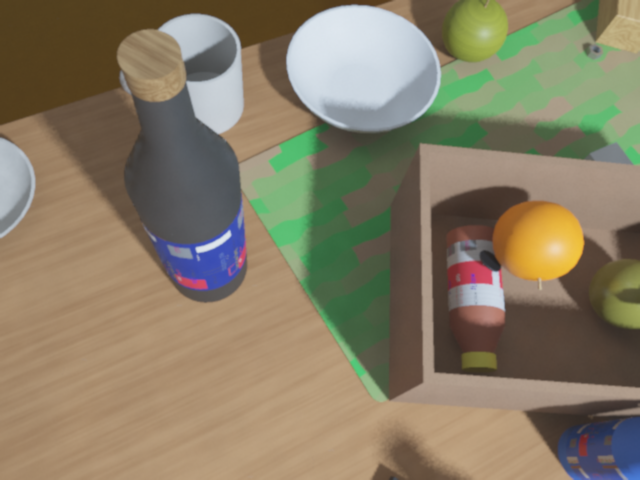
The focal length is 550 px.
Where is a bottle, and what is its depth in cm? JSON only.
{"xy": [182, 174], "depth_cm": 33.1}
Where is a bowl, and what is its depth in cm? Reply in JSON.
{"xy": [363, 69], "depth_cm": 64.3}
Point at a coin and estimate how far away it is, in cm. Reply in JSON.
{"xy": [490, 261], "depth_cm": 50.3}
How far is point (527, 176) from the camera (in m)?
0.499
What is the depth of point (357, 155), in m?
0.603
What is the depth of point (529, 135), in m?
0.634
